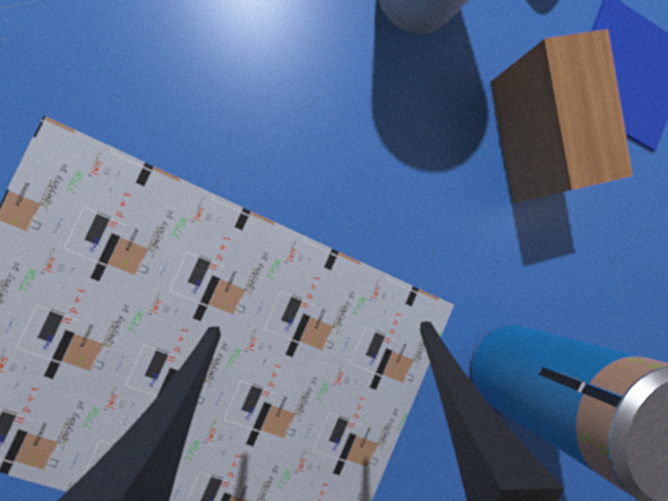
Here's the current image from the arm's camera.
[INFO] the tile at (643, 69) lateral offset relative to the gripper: Right: 261 millimetres
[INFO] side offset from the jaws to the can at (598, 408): Right: 130 millimetres
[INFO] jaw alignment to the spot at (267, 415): Left: 40 millimetres and down: 124 millimetres
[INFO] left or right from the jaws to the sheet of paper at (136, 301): Left
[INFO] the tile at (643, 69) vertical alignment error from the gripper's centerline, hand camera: Up: 82 millimetres
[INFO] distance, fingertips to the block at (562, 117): 206 millimetres
